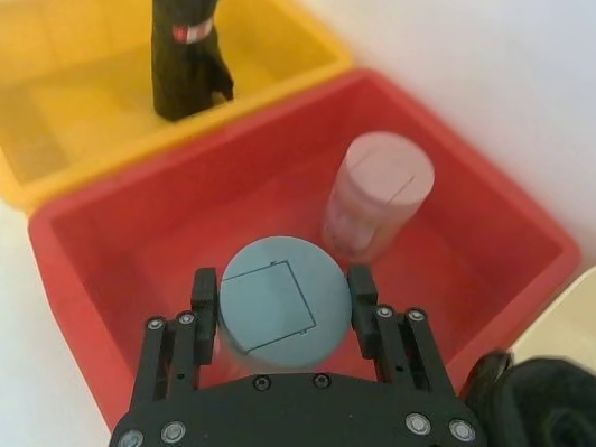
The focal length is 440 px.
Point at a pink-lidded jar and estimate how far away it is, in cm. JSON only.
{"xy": [376, 193], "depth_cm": 22.7}
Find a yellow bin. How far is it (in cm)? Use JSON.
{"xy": [28, 109], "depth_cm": 33.4}
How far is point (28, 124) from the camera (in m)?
0.326
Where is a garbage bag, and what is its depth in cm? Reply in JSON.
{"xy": [184, 19], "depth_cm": 26.2}
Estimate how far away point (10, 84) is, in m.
0.343
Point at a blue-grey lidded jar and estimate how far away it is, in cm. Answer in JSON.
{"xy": [283, 304], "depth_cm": 16.2}
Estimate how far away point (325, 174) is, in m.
0.327
